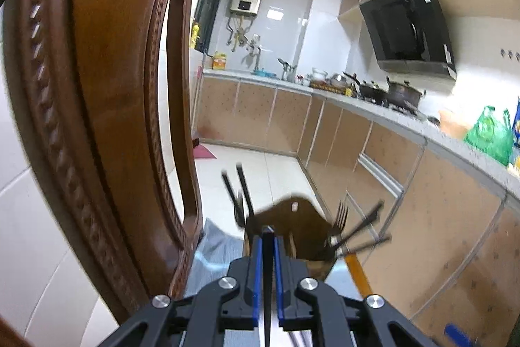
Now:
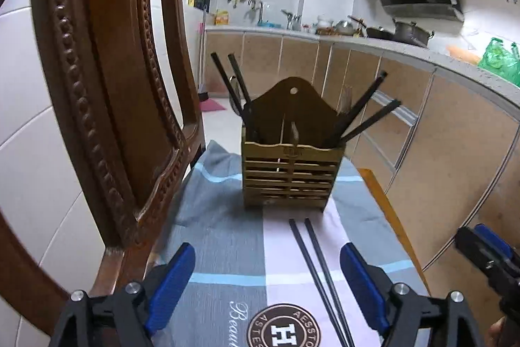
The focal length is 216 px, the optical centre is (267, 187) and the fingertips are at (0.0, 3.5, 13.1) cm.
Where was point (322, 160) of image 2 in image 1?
[315, 271]
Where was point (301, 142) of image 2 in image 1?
[297, 256]
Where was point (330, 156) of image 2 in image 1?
[322, 269]
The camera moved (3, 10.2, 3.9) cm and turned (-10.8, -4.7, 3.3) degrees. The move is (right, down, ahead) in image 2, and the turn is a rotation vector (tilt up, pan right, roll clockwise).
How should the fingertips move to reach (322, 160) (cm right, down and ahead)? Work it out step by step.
Same point in image 1: (315, 271)
Lens distortion: too large to triangulate
Estimated depth ≈ 28.6 cm
Right of the camera ≈ 7.6 cm
Down from the camera ≈ -3.7 cm
Offset = (right, down, depth) - fingertips = (7.6, -3.7, 28.6) - (0.0, 3.5, 13.1) = (7.6, -7.2, 15.5) cm
Is that point where the fingertips would close? no
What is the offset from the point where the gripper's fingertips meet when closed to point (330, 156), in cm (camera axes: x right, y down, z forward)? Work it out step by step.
Same point in image 1: (322, 269)
Lens distortion: too large to triangulate
Estimated depth ≈ 28.2 cm
Right of the camera ≈ 8.5 cm
Down from the camera ≈ -4.2 cm
Offset = (right, down, depth) - fingertips = (8.5, -4.2, 28.2) - (0.0, 3.5, 13.1) = (8.5, -7.7, 15.1) cm
Is that point where the fingertips would close? no
